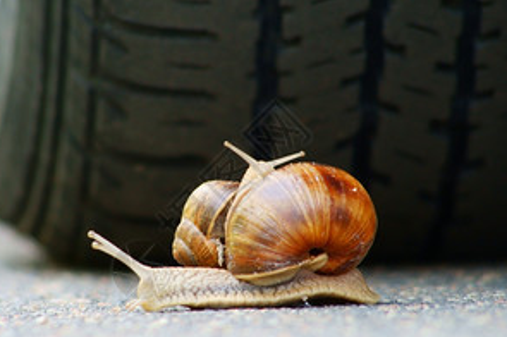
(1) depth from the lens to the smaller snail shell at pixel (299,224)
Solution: Roughly 14.3 in.
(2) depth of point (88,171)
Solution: Roughly 17.0 in.
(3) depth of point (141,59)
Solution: Roughly 16.1 in.
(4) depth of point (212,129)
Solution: Roughly 16.4 in.
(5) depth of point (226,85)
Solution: Roughly 16.1 in.
